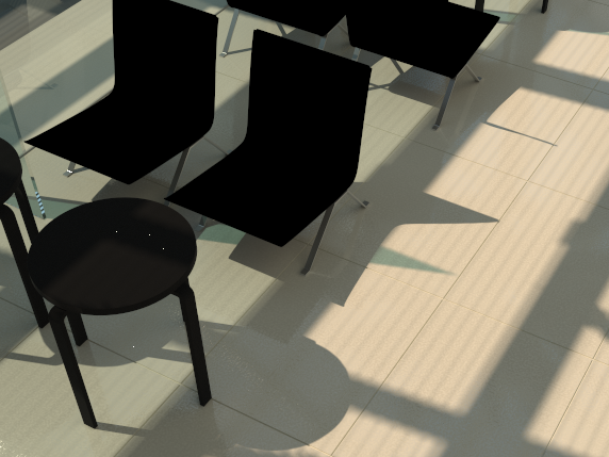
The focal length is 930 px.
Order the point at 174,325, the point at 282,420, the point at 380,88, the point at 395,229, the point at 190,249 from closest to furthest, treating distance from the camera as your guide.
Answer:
the point at 190,249 < the point at 282,420 < the point at 174,325 < the point at 395,229 < the point at 380,88

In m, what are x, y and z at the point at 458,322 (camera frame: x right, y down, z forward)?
(0.78, 0.47, 4.62)

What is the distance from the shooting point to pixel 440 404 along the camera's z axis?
423cm

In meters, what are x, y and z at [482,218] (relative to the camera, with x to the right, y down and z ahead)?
(1.01, -0.05, 5.21)

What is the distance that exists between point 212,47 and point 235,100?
918 mm

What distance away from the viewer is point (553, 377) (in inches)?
170

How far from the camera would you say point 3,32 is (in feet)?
17.5

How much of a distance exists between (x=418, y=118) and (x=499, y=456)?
260cm

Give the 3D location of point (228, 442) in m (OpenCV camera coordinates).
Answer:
(-0.34, 0.95, 4.11)

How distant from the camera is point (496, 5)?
7.02 m

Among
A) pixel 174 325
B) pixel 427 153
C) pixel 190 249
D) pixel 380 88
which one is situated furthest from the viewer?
pixel 380 88

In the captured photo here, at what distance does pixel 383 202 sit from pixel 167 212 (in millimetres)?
1609

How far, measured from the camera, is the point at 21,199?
482 centimetres

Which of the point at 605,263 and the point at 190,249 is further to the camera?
the point at 605,263

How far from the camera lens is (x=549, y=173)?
5514 millimetres

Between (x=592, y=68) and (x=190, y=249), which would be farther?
(x=592, y=68)

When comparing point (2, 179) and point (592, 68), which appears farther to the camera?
point (592, 68)

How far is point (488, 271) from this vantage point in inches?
193

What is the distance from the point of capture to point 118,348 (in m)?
4.56

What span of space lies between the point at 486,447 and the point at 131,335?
5.96 feet

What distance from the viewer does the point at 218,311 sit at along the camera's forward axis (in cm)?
473

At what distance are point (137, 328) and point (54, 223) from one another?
80 centimetres

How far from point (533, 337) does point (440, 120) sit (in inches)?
72.0
